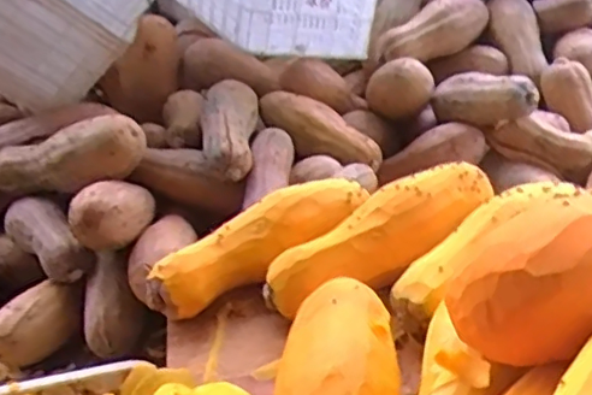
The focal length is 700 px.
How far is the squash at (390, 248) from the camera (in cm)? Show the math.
Endpoints: (276, 308), (483, 171)
True size: about 34.8 cm
Apparent size = sqrt((483 - 276)^2 + (308 - 171)^2) = 248 px
Distance from the camera = focal length * true size / apparent size = 700 * 34.8 / 248 = 98.2 cm
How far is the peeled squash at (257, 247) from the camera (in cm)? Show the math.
Endpoints: (165, 299), (358, 183)
True size: about 32.4 cm
Apparent size = sqrt((358 - 165)^2 + (299 - 183)^2) = 225 px
Distance from the camera = focal length * true size / apparent size = 700 * 32.4 / 225 = 100.8 cm
